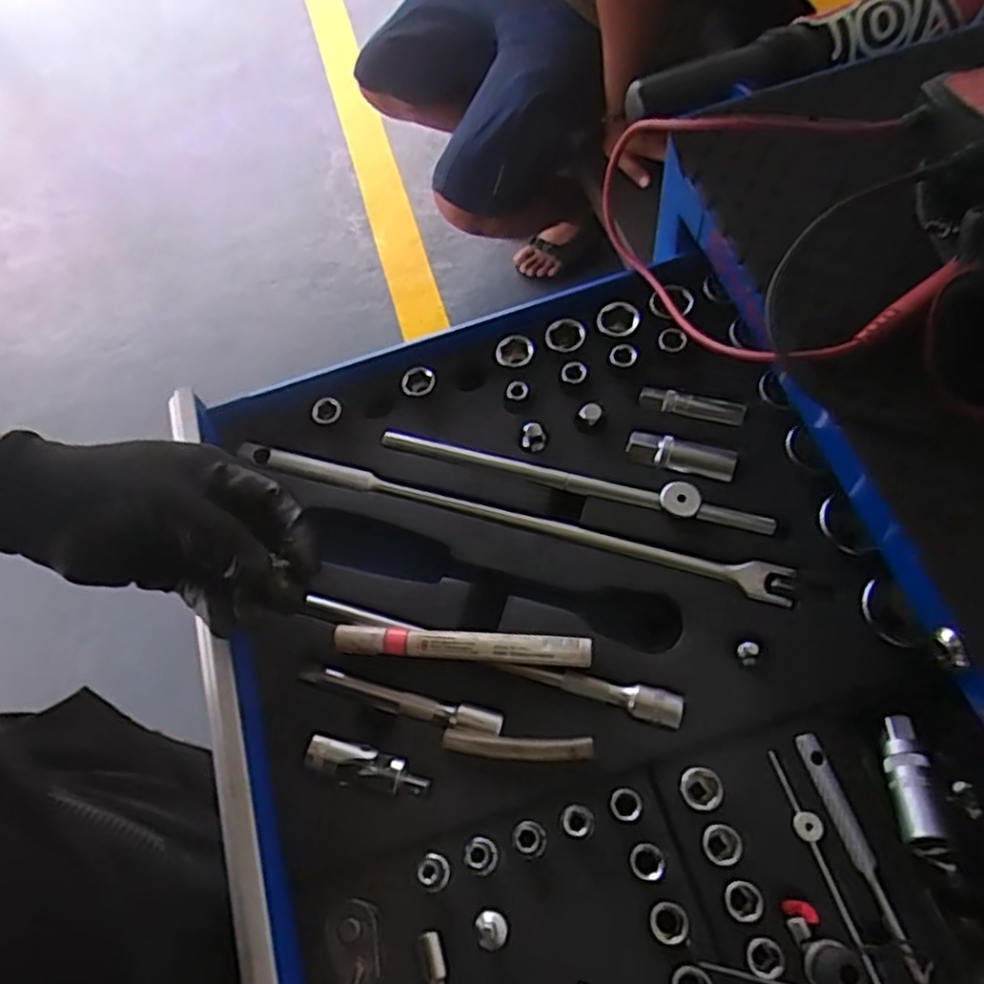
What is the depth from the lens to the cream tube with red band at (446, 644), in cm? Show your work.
Edge pixels: (333, 637), (592, 653)
Actual size parallel to the image plane: about 14.5 cm
Size in pixels = sqrt((592 - 333)^2 + (653 - 637)^2) = 259 px
Focal length: about 730 px
Distance from the camera = focal length * actual size / size in pixels = 730 * 14.5 / 259 = 40.9 cm
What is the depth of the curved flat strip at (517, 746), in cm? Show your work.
Edge pixels: (442, 741), (594, 752)
Actual size parallel to the image plane: about 8.1 cm
Size in pixels = sqrt((594 - 442)^2 + (752 - 741)^2) = 152 px
Distance from the camera = focal length * actual size / size in pixels = 730 * 8.1 / 152 = 38.9 cm
